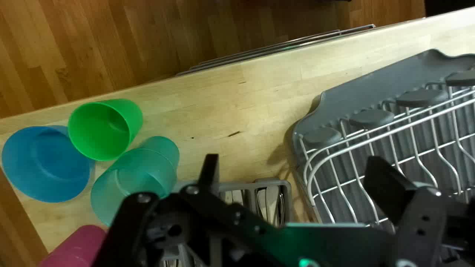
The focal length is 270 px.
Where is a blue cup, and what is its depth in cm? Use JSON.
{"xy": [45, 167], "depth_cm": 43.4}
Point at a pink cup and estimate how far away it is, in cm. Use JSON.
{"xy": [79, 246], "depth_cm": 41.4}
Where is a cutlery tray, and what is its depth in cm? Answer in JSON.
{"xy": [272, 181], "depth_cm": 42.4}
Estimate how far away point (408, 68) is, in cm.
39.8
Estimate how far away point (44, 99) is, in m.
1.280
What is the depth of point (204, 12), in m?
1.186
